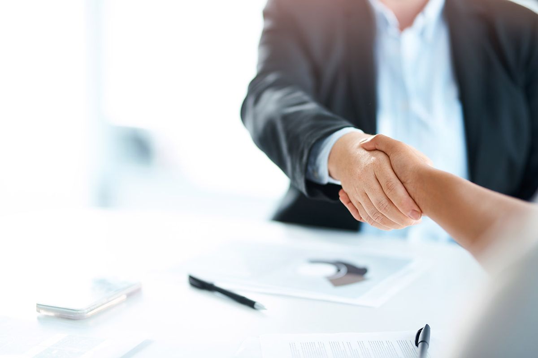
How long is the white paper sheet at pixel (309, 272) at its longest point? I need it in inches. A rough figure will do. I'd put the white paper sheet at pixel (309, 272) at 13 in.
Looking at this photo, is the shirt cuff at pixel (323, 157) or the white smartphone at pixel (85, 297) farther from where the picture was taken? The shirt cuff, it's more distant.
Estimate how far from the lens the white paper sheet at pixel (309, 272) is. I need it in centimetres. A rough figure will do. That's 111 cm.
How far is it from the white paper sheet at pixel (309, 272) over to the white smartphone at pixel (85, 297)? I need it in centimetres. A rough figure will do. roughly 32 cm
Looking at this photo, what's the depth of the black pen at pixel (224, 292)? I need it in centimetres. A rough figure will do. About 101 cm from the camera.
